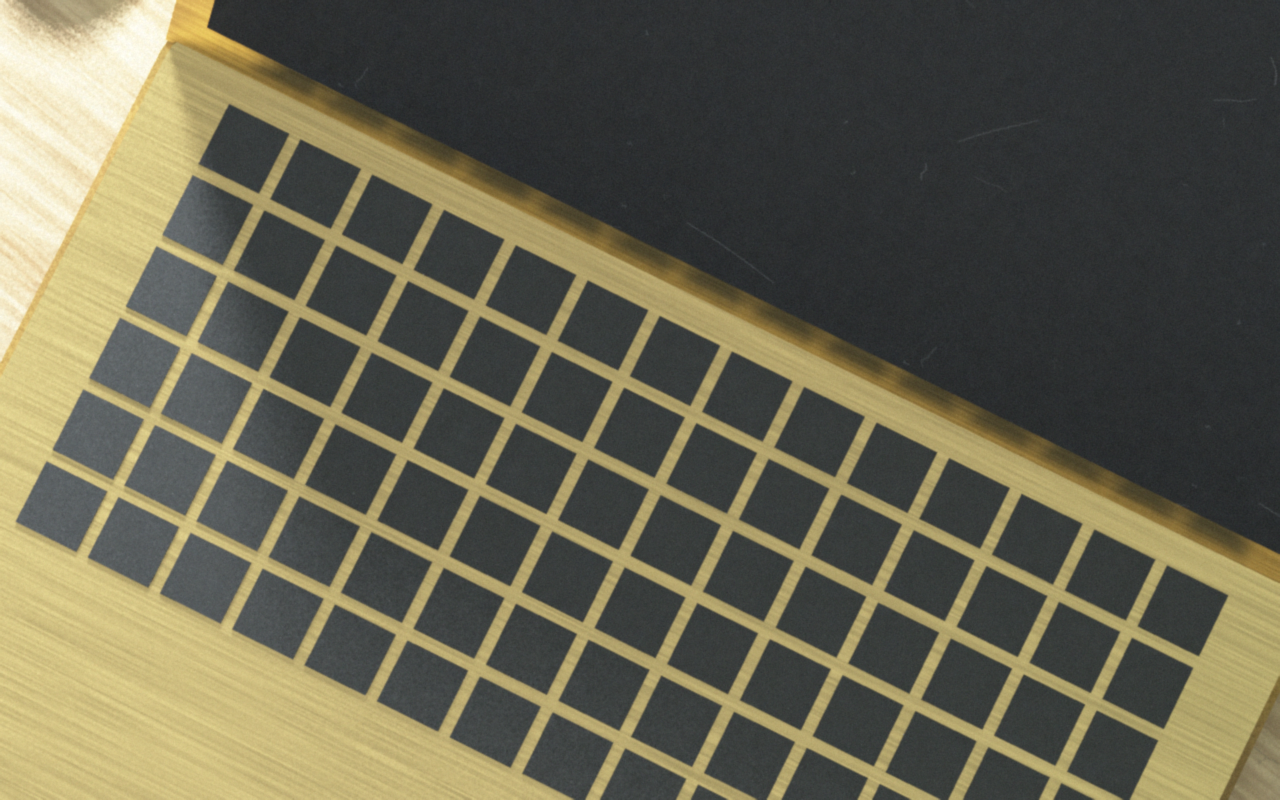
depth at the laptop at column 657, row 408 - 1.186 meters.
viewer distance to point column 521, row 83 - 1.161 meters.
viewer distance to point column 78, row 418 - 1.186 meters.
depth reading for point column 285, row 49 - 1.184 meters.
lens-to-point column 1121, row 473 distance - 1.177 meters.
